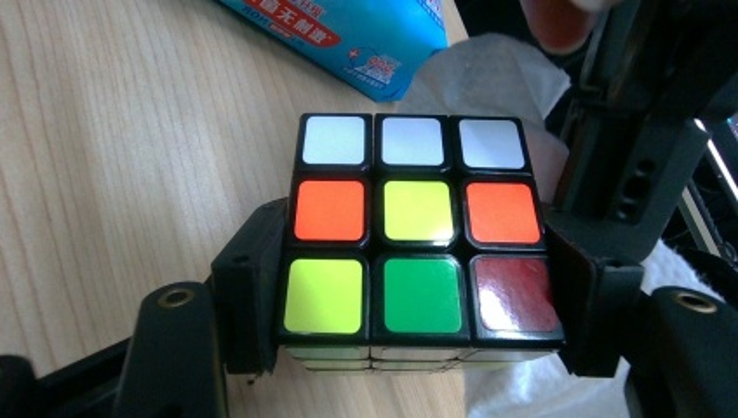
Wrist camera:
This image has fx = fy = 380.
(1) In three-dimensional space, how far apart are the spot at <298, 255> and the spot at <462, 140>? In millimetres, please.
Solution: 41 millimetres
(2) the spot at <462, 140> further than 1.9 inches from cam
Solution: Yes
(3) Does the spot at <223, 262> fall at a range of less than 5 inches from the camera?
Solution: Yes
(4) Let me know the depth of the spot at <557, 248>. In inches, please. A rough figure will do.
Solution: 3 inches
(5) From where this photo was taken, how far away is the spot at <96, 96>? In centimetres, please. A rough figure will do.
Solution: 13 centimetres
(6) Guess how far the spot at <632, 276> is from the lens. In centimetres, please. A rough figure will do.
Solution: 6 centimetres
